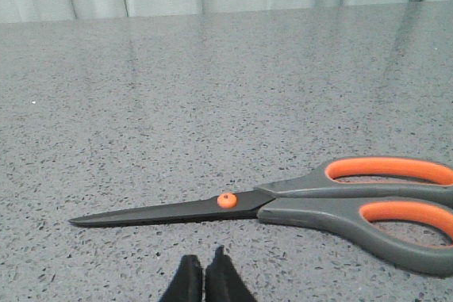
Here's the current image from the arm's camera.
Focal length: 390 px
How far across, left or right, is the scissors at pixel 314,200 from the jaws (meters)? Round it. right: 0.06 meters
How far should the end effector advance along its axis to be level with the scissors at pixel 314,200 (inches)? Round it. 3 inches
